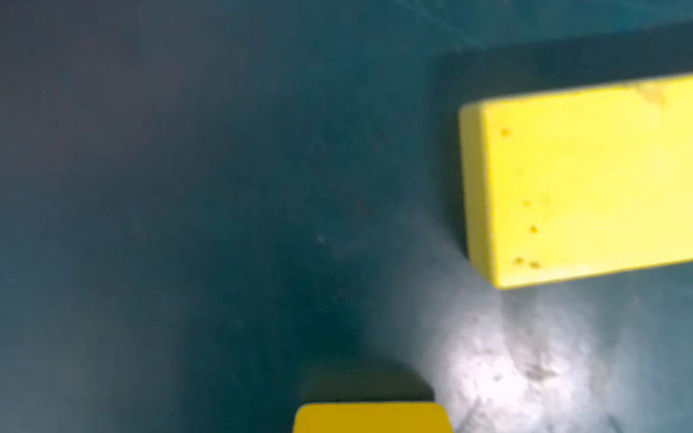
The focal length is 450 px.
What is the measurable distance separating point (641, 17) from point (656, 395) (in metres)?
0.07

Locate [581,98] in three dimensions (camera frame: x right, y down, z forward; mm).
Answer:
(38, -17, 70)

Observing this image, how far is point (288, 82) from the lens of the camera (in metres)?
0.08

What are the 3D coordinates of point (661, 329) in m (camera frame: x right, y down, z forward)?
(0.066, 0.022, 0.090)

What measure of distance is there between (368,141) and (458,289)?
32mm

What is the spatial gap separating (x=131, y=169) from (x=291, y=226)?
0.098 ft

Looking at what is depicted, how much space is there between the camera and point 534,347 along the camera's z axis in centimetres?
9.0

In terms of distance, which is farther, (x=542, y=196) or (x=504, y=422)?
(x=504, y=422)

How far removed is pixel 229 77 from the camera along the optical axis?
8.0 centimetres

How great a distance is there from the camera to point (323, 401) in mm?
92

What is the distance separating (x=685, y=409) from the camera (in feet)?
0.31

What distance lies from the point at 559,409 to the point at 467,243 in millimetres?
40

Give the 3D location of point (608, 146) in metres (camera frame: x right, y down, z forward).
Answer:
(0.043, -0.011, 0.071)

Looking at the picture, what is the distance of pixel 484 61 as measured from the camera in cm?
8.0

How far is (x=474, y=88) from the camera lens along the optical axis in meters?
0.08

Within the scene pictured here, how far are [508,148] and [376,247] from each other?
30 mm

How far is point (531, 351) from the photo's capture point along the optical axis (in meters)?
0.09

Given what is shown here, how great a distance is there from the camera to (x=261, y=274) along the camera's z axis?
87 mm

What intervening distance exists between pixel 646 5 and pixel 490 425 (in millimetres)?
82
